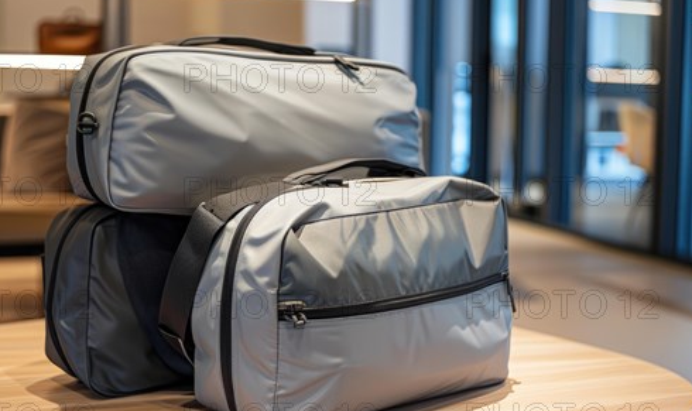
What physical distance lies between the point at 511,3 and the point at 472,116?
2.79 feet

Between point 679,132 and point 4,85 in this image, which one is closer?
point 4,85

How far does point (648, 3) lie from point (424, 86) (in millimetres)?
2810

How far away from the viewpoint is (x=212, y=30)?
15.3 ft

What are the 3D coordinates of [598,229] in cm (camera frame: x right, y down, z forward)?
(140, 13, 563)

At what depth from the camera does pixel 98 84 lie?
133 cm

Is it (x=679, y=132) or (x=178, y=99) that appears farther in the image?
(x=679, y=132)

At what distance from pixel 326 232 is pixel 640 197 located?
424cm

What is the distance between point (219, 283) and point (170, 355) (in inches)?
8.7

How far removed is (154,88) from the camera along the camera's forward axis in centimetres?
130

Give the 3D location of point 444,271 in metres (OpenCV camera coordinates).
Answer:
(0.13, 0.09, 1.33)

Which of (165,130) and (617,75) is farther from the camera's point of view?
(617,75)

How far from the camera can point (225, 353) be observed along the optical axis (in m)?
1.20

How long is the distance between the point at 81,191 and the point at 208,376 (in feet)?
1.09

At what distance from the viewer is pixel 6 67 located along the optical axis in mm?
3059

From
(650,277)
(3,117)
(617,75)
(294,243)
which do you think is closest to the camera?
(294,243)

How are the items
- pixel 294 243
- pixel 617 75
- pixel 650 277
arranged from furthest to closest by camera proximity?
pixel 617 75 > pixel 650 277 > pixel 294 243

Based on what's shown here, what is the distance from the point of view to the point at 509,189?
6715 millimetres

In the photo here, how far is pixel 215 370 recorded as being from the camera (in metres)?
1.22

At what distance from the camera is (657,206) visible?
16.0 ft

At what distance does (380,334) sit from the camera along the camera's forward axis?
1.23m

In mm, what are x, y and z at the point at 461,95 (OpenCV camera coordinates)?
(828, -793, 7248)

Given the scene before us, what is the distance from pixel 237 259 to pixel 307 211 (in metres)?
0.10
